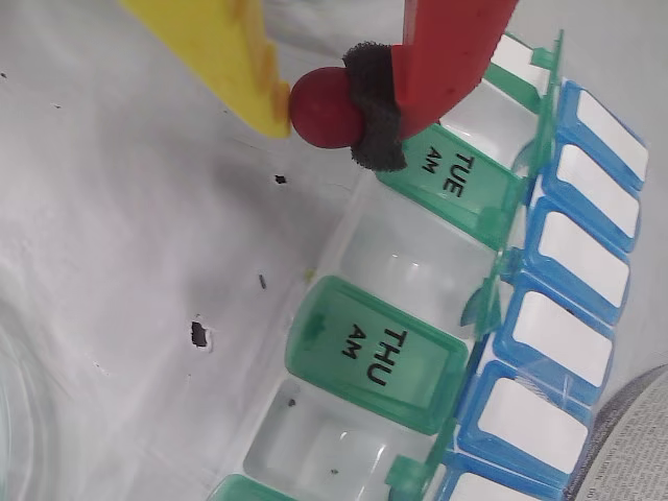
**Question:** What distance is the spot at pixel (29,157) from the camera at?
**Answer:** 5.5 inches.

